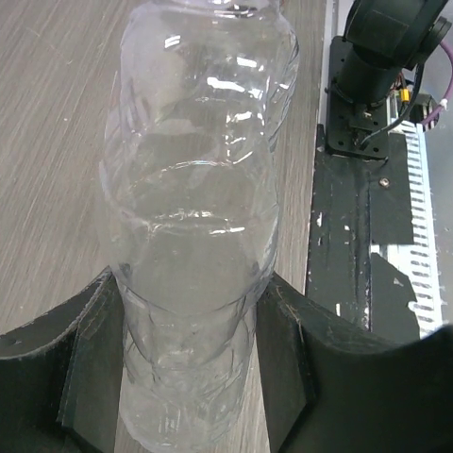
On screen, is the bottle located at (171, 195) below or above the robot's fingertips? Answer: Above
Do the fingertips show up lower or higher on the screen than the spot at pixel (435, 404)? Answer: Higher
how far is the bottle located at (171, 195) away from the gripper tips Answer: Around 0.053 m
